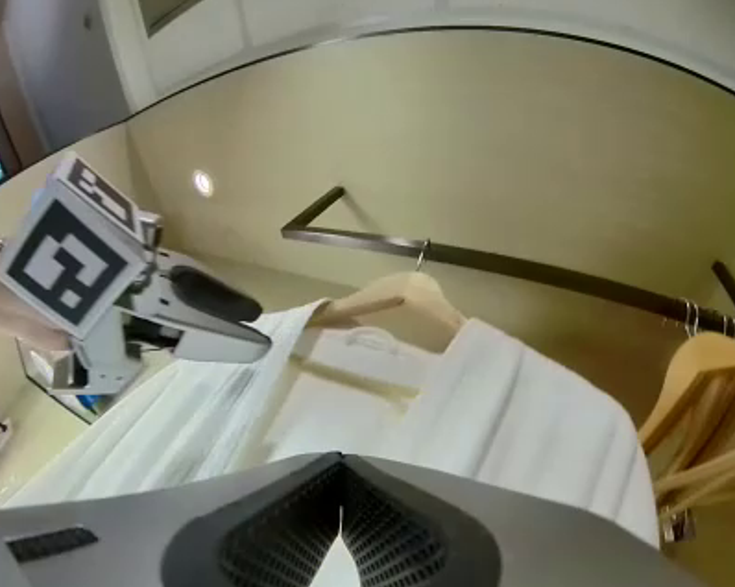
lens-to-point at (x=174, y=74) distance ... 69.8cm.
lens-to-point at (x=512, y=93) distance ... 36.2cm.
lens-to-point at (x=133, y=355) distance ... 15.2cm.
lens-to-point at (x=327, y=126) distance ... 52.0cm.
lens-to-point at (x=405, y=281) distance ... 33.4cm.
